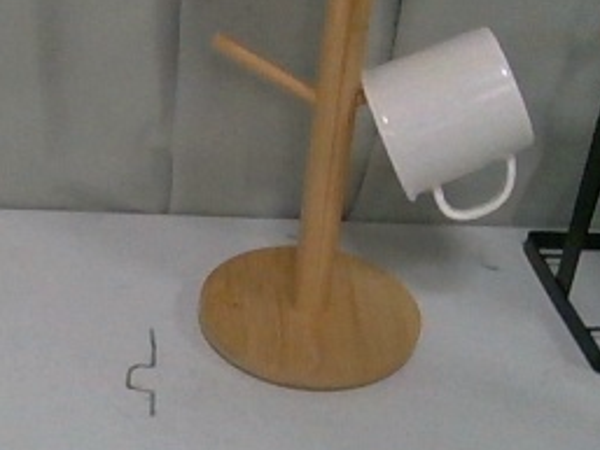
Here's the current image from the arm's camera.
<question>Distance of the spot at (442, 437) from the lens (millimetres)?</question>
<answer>It's 480 millimetres away.</answer>
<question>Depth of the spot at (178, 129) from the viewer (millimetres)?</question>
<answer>Close to 579 millimetres.</answer>
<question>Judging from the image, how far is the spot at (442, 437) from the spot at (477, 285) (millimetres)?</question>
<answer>That's roughly 144 millimetres.</answer>
